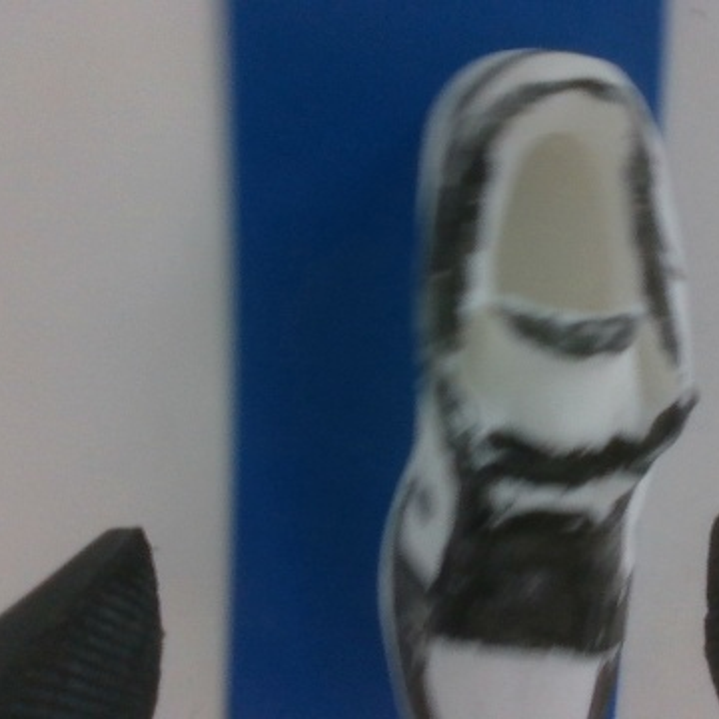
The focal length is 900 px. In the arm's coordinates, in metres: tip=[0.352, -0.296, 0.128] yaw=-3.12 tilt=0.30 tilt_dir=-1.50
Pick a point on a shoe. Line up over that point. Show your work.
Shoe: at (546, 418)
Going straight down, the gripper lands at: (435, 522)
Offset right in the picture ≈ 0.018 m
Offset up in the picture ≈ 0.019 m
Picture right, in the arm's axes = (cos(yaw), sin(yaw)) = (cos(-3.12), sin(-3.12)) = (-1.000, -0.022)
Picture up, in the arm's axes = (-sin(yaw), cos(yaw)) = (0.022, -1.000)
Move = offset right × picture right + offset up × picture up = 0.018 × (-1.000, -0.022) + 0.019 × (0.022, -1.000) = (-0.018, -0.019) m
Goal = tip + move = (0.352, -0.296) + (-0.018, -0.019) = (0.334, -0.315) m
Distance to move = √((-0.018)² + (-0.019)²) = 0.026 m
Lined up before the move (within 0.02 m)? 0.026 ≥ 0.02, so no
